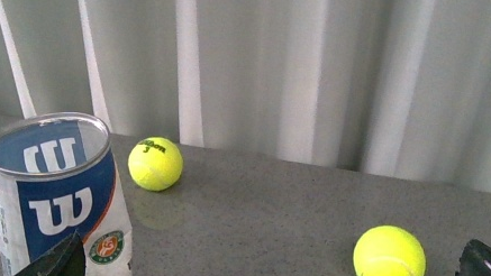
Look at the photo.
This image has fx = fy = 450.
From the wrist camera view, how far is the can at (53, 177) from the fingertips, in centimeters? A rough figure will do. Looks like 18 centimeters.
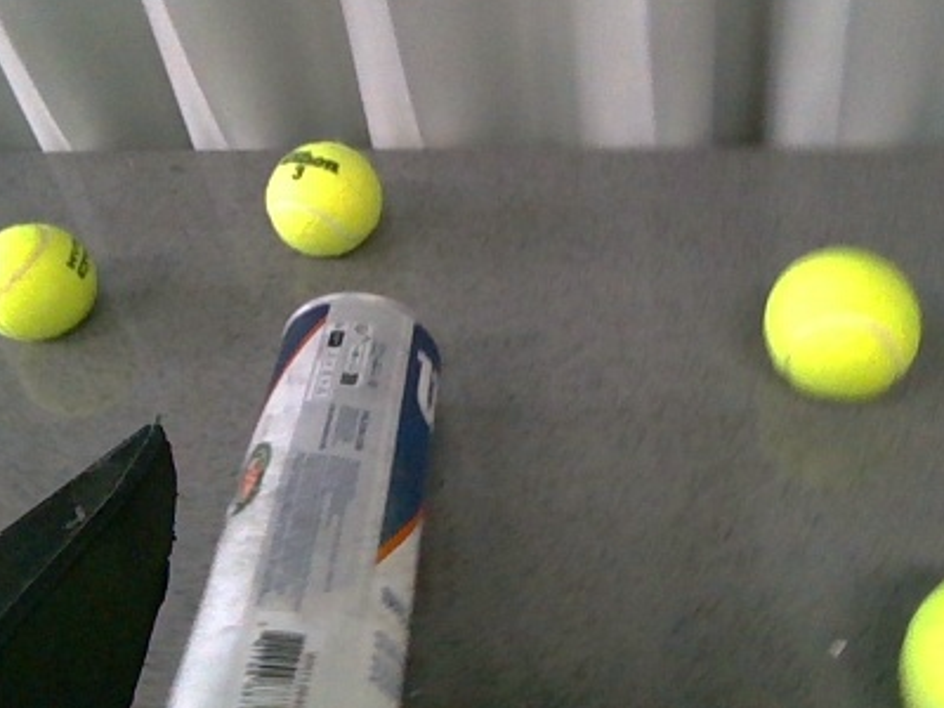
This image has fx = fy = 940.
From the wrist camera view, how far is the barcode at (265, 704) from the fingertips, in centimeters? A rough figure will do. Looks like 23 centimeters.
